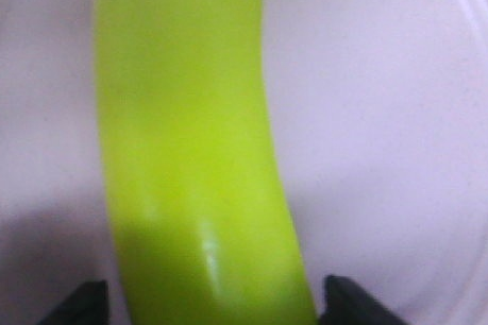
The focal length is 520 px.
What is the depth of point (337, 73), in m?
0.147
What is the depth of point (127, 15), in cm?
9.6
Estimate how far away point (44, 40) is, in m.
0.125
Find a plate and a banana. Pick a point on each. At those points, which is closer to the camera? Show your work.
Plate: pixel (404, 119), depth ~ 15.2 cm
Banana: pixel (192, 194), depth ~ 9.4 cm
Compare the depths: 9.4 < 15.2
Closer: banana
